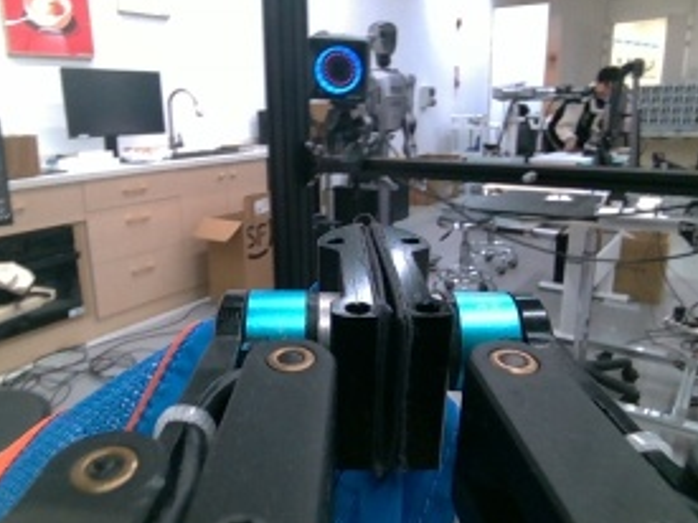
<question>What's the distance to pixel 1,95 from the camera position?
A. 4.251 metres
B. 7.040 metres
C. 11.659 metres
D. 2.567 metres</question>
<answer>D</answer>
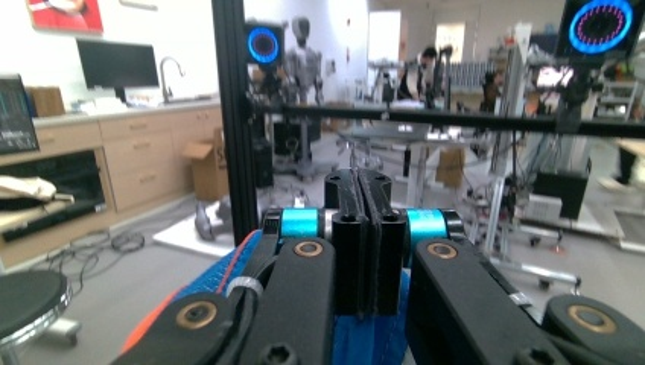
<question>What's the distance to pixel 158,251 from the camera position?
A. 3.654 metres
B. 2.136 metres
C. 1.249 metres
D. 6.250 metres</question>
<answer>B</answer>
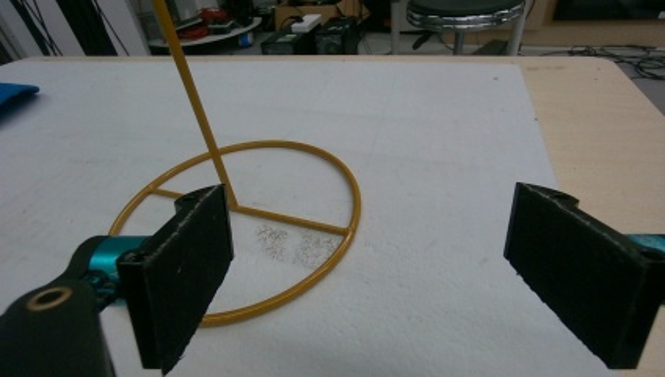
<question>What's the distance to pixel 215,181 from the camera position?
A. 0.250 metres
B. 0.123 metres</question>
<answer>A</answer>
